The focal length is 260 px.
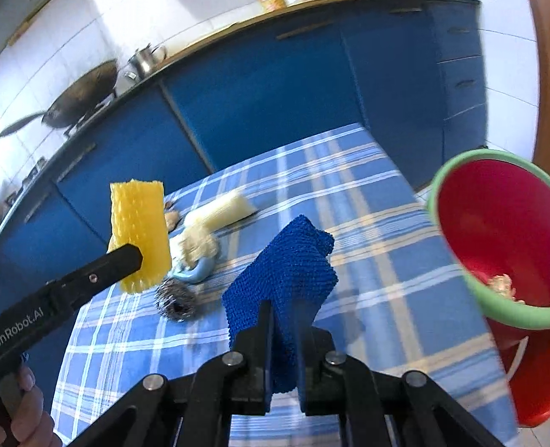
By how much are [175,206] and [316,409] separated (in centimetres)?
45.3

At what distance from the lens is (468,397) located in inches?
4.05

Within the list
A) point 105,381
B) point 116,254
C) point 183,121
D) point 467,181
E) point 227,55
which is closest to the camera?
point 116,254

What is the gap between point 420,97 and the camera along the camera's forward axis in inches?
28.32

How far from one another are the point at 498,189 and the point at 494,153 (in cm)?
5.8

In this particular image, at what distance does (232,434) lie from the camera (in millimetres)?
146

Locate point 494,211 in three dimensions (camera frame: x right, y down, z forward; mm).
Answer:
(343, -27, 298)

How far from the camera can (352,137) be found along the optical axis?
0.392 m

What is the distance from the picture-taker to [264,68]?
1.809 feet

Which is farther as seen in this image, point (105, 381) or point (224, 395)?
point (105, 381)

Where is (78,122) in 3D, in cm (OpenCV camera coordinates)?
(-66.9, -35.7, 64.3)

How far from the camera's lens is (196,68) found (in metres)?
0.502

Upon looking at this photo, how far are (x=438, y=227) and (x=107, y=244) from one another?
78.4 cm

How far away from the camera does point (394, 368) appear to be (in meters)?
0.143

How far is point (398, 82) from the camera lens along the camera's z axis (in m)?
0.670

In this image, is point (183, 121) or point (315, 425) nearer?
point (315, 425)

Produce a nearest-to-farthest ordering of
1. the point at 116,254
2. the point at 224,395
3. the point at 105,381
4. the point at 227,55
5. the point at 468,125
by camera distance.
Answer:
1. the point at 224,395
2. the point at 116,254
3. the point at 105,381
4. the point at 227,55
5. the point at 468,125

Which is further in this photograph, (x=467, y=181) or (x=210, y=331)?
(x=467, y=181)

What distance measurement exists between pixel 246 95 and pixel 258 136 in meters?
0.116

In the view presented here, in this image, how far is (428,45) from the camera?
614 mm

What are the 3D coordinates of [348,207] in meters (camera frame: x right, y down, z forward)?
(0.080, -0.018, 0.275)

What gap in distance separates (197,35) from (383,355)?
1.169 metres

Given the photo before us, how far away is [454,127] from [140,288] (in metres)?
1.171
